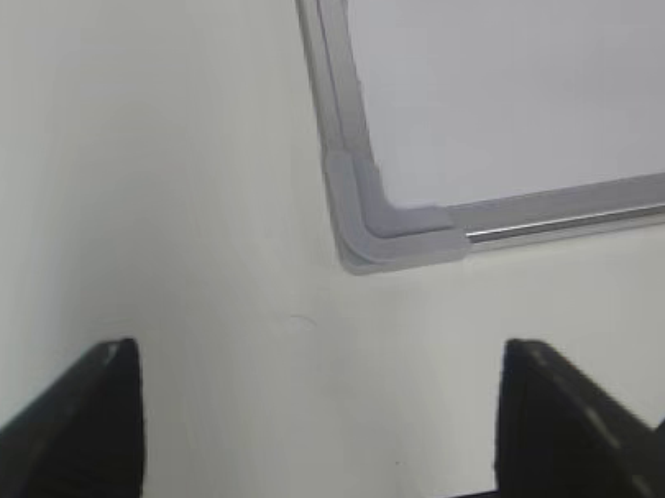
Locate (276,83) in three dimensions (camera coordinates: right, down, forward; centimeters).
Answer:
(-2.4, -7.1, 34.0)

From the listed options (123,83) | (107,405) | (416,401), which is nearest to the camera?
(107,405)

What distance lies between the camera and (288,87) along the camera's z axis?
13.34 inches

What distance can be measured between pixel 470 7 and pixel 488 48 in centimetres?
2.1

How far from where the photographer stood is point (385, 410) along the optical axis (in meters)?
0.306

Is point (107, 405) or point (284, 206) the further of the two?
point (284, 206)

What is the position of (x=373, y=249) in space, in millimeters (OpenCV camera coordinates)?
(16, 0, 314)

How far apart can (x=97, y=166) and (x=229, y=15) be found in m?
0.088

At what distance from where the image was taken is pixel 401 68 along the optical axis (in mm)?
337

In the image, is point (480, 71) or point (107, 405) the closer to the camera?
point (107, 405)

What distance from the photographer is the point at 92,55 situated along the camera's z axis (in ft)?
1.125

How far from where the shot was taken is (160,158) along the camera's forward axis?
0.331 metres

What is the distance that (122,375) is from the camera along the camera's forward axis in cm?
10.8

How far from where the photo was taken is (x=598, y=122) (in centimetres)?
33.0

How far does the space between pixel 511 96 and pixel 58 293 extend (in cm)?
19.9

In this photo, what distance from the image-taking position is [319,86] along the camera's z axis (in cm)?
33.6

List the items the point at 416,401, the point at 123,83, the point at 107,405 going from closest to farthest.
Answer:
1. the point at 107,405
2. the point at 416,401
3. the point at 123,83

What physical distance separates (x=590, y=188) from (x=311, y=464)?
0.151 m

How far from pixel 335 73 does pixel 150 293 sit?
119 mm

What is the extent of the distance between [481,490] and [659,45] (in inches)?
7.57

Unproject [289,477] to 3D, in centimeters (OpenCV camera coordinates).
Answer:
(-1.6, 8.2, 30.0)

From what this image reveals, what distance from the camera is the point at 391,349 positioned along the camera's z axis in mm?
311

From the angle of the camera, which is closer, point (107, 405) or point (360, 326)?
point (107, 405)
